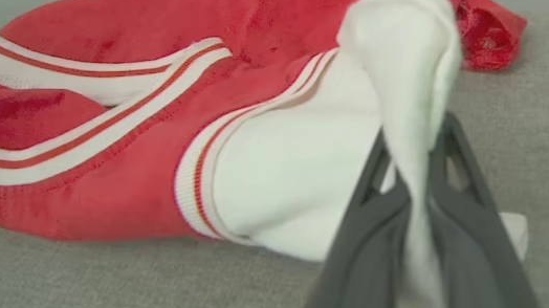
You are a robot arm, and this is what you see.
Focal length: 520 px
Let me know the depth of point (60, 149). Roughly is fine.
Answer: Depth: 10 in.
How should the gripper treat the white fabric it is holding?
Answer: It should keep a firm but gentle grip and move slowly so the fabric isn't stretched or snagged.
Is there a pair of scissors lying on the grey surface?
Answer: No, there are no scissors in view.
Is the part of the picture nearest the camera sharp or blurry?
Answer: The part nearest the camera, around the gripper and the fabric it holds, looks blurry.
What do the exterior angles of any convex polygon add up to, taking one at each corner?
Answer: They add up to 360 degrees.
